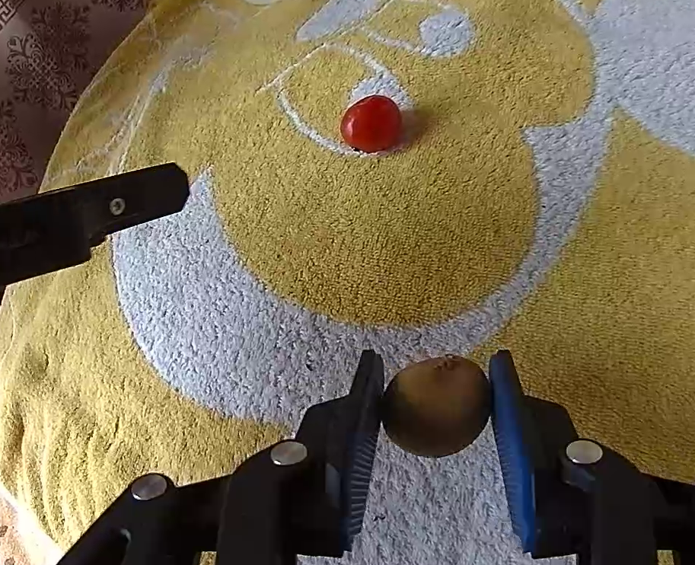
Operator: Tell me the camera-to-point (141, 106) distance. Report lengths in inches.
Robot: around 13.4 inches
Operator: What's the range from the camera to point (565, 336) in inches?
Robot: around 6.1 inches
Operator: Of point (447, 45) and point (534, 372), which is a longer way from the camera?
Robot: point (447, 45)
